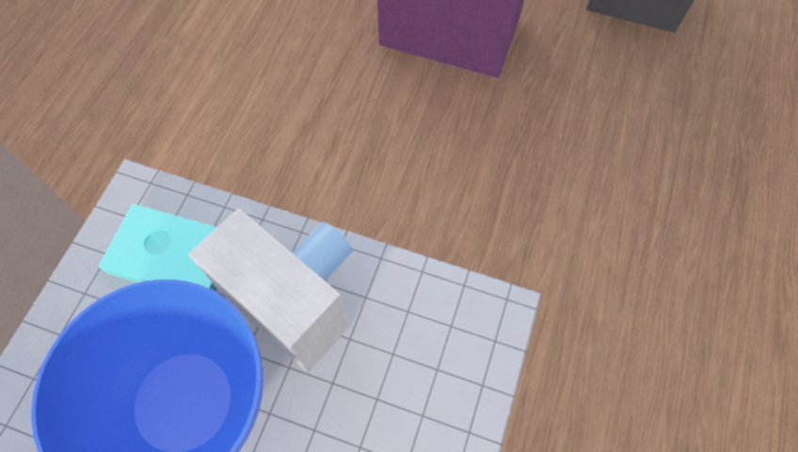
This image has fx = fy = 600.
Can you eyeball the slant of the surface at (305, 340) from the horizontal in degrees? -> about 90°
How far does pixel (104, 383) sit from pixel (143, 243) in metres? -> about 0.171 m
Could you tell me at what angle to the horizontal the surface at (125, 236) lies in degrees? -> about 0°
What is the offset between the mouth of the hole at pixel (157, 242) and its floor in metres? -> about 0.005 m
